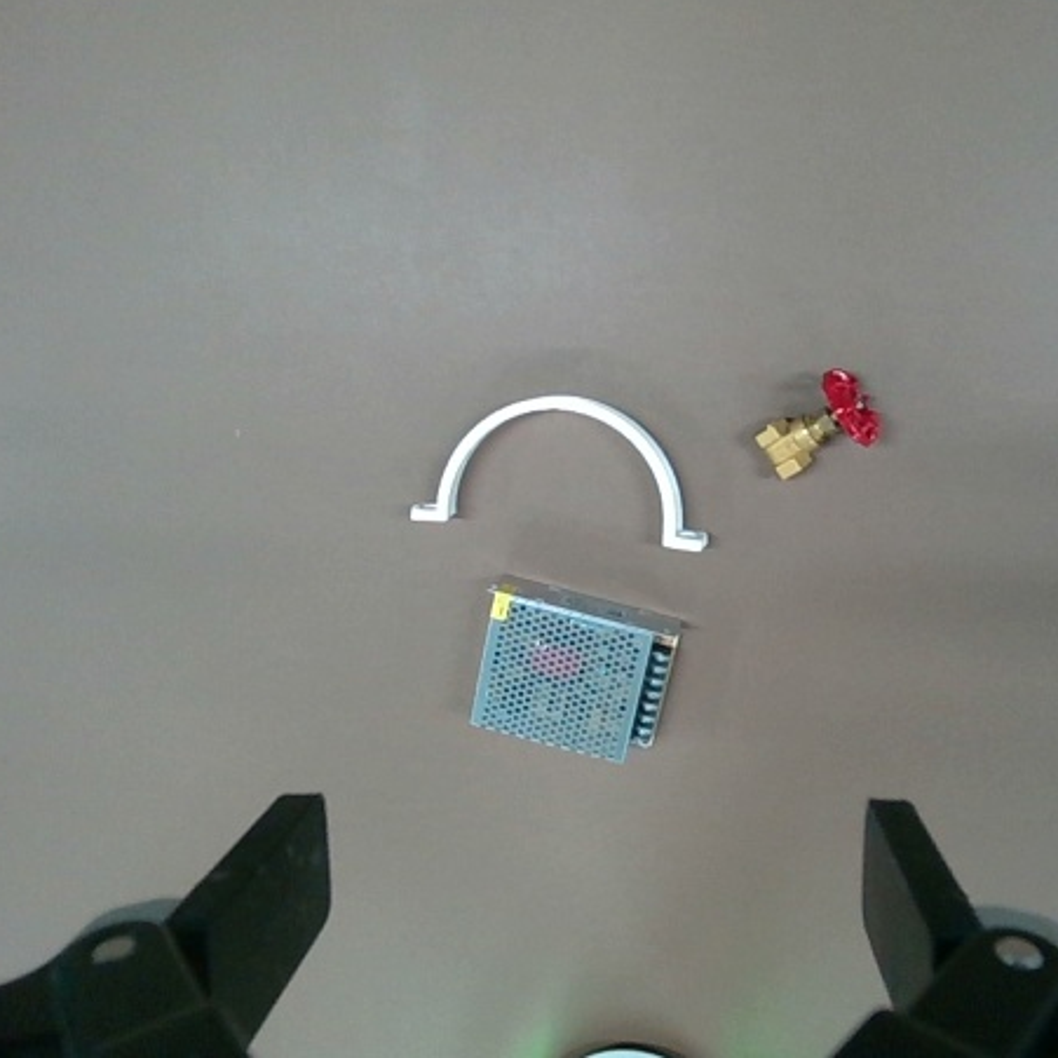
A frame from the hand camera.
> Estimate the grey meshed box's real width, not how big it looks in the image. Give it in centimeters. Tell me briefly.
12.5 centimetres
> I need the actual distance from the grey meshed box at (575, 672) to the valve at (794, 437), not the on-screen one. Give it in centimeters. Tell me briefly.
Around 21.3 centimetres.
